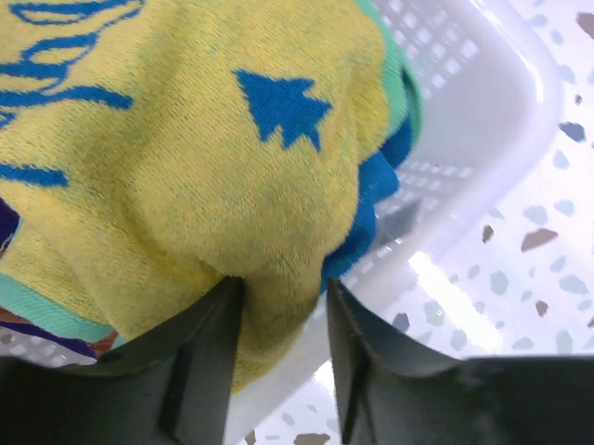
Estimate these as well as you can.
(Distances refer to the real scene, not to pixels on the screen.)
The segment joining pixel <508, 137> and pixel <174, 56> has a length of 5.4 inches.
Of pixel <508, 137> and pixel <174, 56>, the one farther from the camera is pixel <508, 137>.
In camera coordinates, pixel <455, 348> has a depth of 10.3 inches.
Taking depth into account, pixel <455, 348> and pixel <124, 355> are 9.7 inches apart.
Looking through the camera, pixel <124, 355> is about 2.9 inches away.
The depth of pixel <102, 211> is 4.6 inches.
